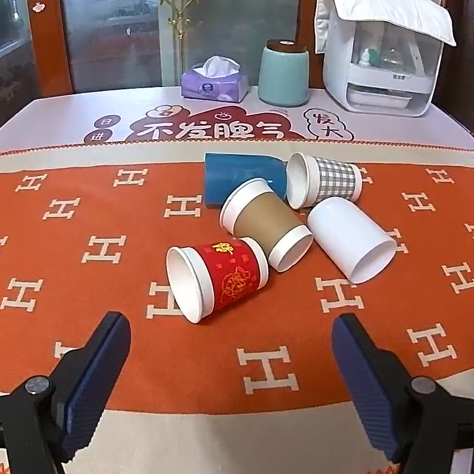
Q1. With the blue cup @ (x=227, y=173) as the fixed target, is the red cup @ (x=208, y=278) moved down or up in the image?
A1. Up.

Q2. Quick one: the red cup @ (x=208, y=278) narrower than 3 cm? Reply YES or NO.
A2. NO.

Q3. Left or right: which way does the white cup @ (x=350, y=238) travel to reach the blue cup @ (x=227, y=173) in this shot?
A3. Left.

Q4. one word, left or right: which side of the white cup @ (x=350, y=238) is the purple tissue box @ (x=230, y=87) on in the picture?
A4. Left.

Q5. Getting the red cup @ (x=208, y=278) to the white cup @ (x=350, y=238) means moving it which way on screen, right or left?
A5. Right.

Q6. With respect to the camera, is the purple tissue box @ (x=230, y=87) moved farther or closer when it's brought to the white cup @ (x=350, y=238)?
A6. Closer.

Q7. To get the purple tissue box @ (x=230, y=87) onto the white cup @ (x=350, y=238), is the required image direction down or up?
A7. Down.

